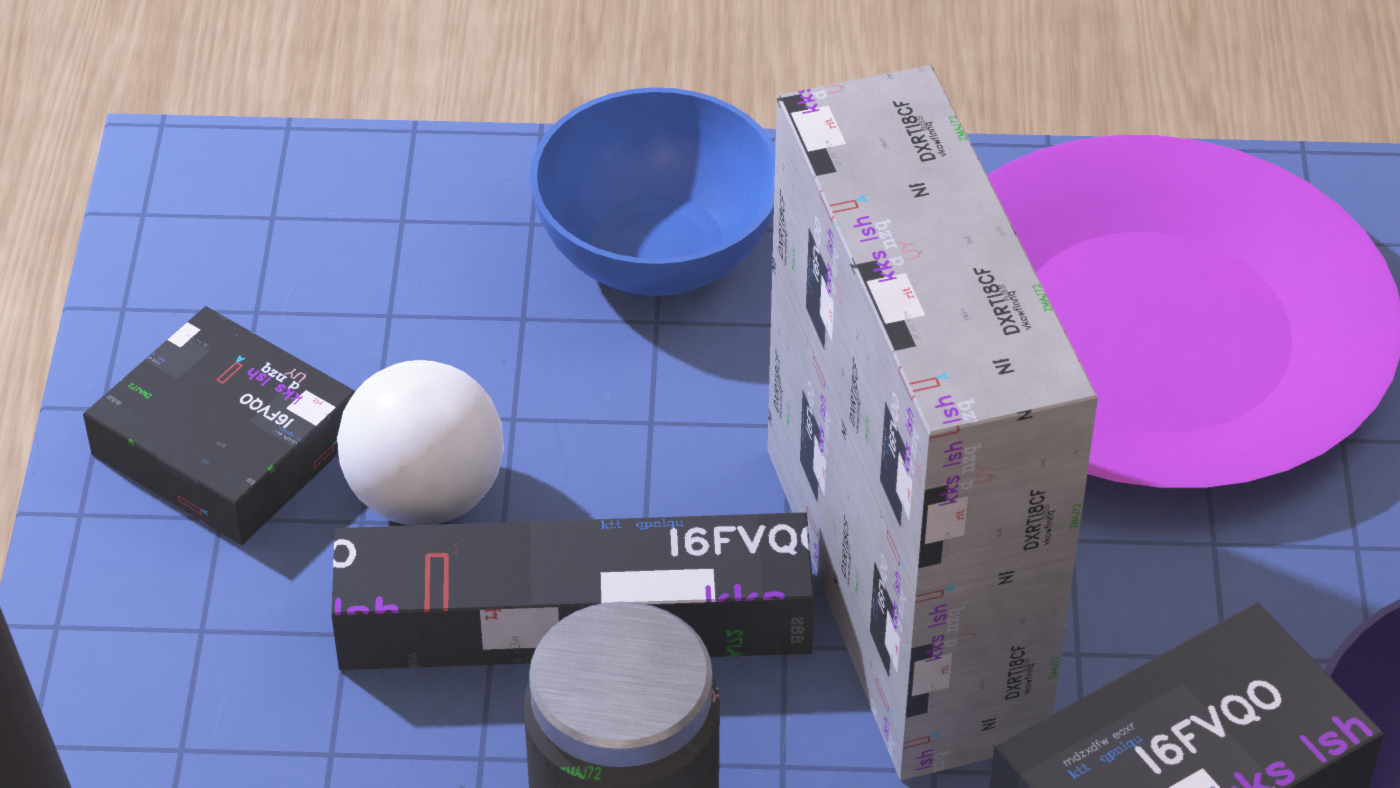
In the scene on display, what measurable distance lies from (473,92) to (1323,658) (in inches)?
59.35

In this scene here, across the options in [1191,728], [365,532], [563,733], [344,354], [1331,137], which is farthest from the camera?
[1331,137]

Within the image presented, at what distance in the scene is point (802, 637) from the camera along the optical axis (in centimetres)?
124.5

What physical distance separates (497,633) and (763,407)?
0.173m

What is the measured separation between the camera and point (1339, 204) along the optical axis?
1422mm

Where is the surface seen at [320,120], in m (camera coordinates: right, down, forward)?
(-0.174, -0.125, 1.457)

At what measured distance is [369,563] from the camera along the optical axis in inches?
48.72

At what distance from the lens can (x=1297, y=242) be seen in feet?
4.558

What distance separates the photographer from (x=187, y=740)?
122.6cm

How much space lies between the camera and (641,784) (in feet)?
3.663

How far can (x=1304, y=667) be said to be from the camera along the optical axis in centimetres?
104.1

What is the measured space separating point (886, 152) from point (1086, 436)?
0.137 meters

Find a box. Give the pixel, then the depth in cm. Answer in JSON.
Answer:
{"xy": [563, 572], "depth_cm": 123.5}

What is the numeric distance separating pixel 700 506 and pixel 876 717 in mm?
128

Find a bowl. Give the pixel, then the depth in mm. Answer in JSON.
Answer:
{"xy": [655, 188], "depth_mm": 1418}

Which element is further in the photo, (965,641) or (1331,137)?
(1331,137)

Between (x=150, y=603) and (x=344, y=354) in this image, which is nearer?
(x=150, y=603)

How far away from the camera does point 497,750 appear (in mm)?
1223

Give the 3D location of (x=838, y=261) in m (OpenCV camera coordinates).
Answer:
(0.049, -0.047, 1.136)
